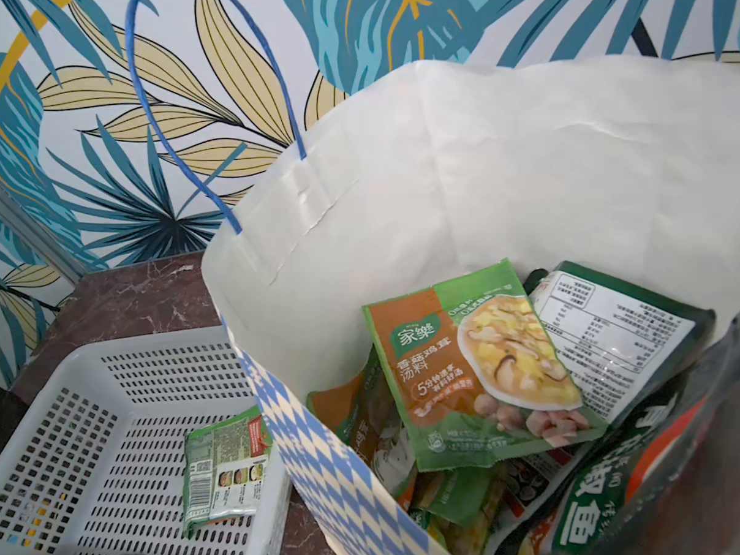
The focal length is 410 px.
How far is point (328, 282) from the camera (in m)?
0.314
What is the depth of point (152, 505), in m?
0.479
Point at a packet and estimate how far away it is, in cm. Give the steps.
Location: (478, 380)
Edges: (454, 279), (514, 456)
Apparent size = sqrt((514 - 454)^2 + (456 - 279)^2) = 187 px
Actual size: about 14.3 cm
Distance = focal length * actual size / apparent size = 410 * 14.3 / 187 = 31.4 cm
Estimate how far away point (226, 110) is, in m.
0.608
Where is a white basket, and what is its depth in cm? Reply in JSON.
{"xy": [81, 484], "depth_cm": 51.1}
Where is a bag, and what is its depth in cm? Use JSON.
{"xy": [690, 178], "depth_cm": 23.1}
